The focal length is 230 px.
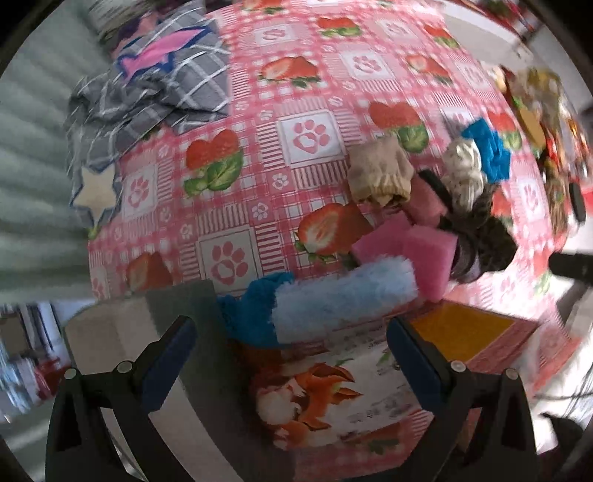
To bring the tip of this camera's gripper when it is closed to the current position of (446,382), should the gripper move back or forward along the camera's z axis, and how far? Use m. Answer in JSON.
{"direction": "back", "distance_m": 0.075}

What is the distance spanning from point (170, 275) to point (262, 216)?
13.5 cm

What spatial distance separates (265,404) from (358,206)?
0.721ft

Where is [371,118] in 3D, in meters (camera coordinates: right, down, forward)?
(0.102, -0.170, 0.239)

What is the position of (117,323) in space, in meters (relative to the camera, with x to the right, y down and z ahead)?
(-0.136, 0.055, 0.135)

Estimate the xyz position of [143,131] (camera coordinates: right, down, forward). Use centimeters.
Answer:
(-21.3, -17.6, 24.5)

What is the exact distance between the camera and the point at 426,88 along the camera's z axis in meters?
0.234

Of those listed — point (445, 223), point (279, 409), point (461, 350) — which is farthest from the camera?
point (445, 223)

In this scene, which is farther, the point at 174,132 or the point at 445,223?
the point at 174,132

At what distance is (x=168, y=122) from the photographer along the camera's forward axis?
25.8cm

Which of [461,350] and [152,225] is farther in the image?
[152,225]

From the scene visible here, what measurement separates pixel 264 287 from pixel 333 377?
0.339 ft

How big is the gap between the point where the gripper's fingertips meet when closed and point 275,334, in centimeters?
7.9

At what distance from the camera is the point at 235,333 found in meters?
0.214

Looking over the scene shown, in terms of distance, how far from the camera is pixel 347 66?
24.7cm

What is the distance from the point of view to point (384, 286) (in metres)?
0.178

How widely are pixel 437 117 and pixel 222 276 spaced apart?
359 millimetres

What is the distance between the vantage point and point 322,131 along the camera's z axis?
0.243m

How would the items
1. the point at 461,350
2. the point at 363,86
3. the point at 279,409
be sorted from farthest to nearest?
1. the point at 363,86
2. the point at 279,409
3. the point at 461,350

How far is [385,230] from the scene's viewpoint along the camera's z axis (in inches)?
8.15

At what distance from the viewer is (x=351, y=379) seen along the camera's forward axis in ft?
0.544

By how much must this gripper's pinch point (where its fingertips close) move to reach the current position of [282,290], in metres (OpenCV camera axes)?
(-0.007, -0.002, 0.066)

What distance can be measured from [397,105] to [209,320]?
13.67 inches

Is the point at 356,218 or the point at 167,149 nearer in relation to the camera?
the point at 356,218

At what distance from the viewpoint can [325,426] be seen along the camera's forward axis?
162 mm

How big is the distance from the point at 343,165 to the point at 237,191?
123 mm

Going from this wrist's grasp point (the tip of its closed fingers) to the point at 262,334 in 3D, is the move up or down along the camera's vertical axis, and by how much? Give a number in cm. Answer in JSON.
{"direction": "down", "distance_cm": 4.2}
